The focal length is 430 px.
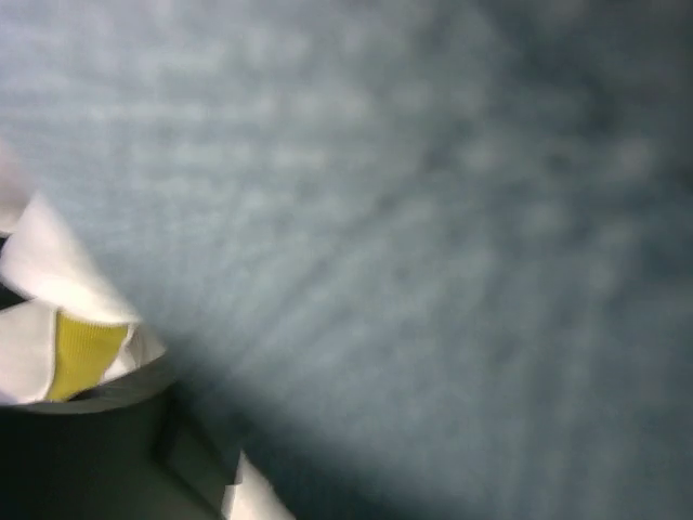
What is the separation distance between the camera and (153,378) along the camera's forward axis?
3.31 inches

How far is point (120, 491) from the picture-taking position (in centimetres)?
6.6

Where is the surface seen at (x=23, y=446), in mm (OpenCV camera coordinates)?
(-37, 22, 48)

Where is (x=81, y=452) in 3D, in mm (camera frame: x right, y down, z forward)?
(-35, 26, 55)

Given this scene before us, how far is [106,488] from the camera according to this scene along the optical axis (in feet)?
0.207

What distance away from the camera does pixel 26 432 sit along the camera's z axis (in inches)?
1.85

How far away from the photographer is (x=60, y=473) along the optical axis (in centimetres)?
5.5

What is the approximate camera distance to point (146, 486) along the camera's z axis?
7.3 cm

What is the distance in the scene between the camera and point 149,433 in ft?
0.244

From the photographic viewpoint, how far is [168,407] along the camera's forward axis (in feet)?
0.269

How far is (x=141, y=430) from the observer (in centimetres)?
7.1
